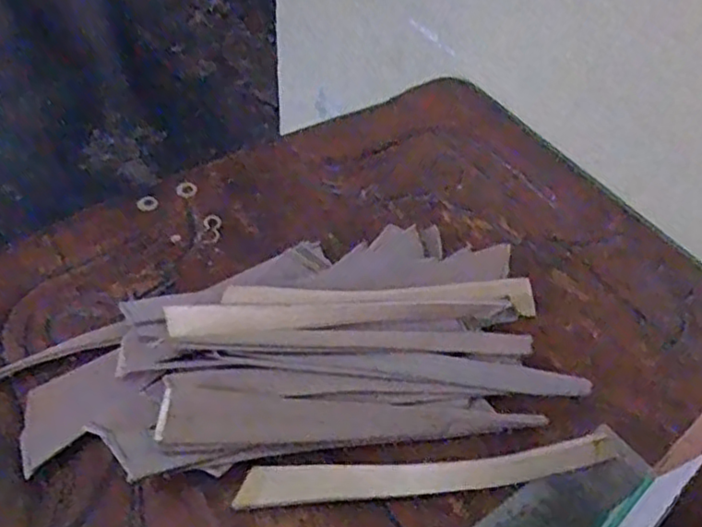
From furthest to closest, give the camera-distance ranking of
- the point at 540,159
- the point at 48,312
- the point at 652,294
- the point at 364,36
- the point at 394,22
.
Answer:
the point at 364,36, the point at 394,22, the point at 540,159, the point at 652,294, the point at 48,312

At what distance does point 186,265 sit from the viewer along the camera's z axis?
41.7 centimetres

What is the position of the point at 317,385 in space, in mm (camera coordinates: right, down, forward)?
(-17, 63, 343)

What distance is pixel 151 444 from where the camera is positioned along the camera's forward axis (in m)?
0.310

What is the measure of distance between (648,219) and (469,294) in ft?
0.555

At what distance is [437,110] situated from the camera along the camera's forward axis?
1.776 ft

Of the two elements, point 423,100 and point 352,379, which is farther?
point 423,100

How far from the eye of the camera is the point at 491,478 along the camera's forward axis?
32.2 cm

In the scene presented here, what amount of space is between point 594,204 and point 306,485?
29.4 centimetres

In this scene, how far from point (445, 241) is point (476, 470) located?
0.158 metres

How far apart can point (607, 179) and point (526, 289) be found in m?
0.142

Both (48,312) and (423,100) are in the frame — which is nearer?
(48,312)

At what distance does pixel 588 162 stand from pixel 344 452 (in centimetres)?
29.9

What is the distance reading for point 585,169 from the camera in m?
0.503

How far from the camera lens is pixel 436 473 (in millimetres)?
327

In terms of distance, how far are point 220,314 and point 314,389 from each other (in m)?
0.066

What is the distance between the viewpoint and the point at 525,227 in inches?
18.22

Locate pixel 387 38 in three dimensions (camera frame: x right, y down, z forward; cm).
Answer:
(3.6, -22.2, 65.6)

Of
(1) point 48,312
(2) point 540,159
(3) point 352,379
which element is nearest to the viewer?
(3) point 352,379

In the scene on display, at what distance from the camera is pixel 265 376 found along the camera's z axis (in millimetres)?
338

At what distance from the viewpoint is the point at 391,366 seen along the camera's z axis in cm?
35.5

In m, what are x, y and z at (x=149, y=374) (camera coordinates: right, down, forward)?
(-0.106, 0.058, 0.348)

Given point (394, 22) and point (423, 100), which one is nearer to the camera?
point (423, 100)
